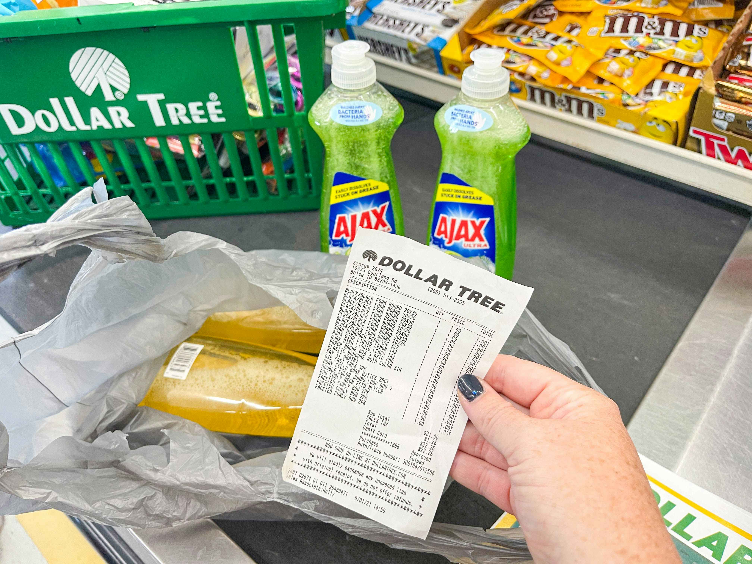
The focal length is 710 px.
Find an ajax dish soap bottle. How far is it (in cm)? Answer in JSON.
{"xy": [480, 168], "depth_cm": 64.6}
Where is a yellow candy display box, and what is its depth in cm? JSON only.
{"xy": [608, 113], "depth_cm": 83.1}
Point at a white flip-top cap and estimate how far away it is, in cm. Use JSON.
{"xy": [486, 75], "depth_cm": 59.2}
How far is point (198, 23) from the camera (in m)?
0.685
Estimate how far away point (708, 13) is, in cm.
87.6
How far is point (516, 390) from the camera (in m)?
0.545
